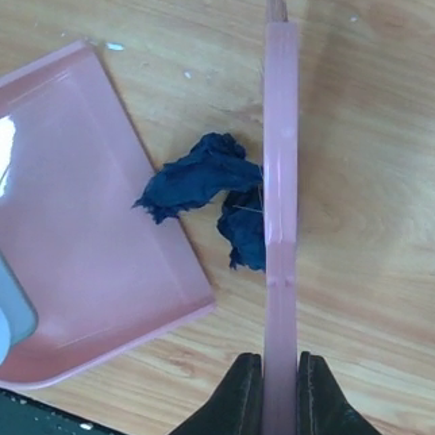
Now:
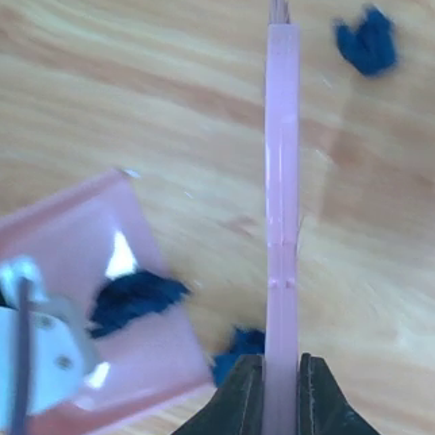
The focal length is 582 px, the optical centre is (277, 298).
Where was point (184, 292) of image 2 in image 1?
[185, 198]
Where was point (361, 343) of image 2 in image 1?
[396, 259]
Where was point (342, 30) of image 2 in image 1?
out of view
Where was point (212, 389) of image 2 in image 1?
[221, 310]
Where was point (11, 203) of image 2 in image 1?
out of view
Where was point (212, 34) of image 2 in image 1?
out of view
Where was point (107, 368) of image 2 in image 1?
[99, 285]
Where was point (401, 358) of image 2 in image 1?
out of view
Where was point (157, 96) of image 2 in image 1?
out of view
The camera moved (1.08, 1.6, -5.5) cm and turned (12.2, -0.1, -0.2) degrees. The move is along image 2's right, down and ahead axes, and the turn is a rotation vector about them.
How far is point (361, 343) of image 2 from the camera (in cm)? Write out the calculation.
In image 1: (396, 259)
Lens distortion: small
Without the rotation = (396, 259) rotated by (-12.2, 0.1, 0.2) degrees = (398, 384)
Disparity in y = 384 - 343 = 41 px
Pixels from centre = 384 - 298 = 86 px
Depth = (focal length * move down - pixels from centre * move ahead) / disparity = (582 * 1.6 - 86 * (-5.5)) / 41 = (931.2 - (-473)) / 41 = 1404.2 / 41 = 34.2 cm
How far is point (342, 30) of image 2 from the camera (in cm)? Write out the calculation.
In image 1: out of view, so can't triangulate
Depth: about 31.8 cm
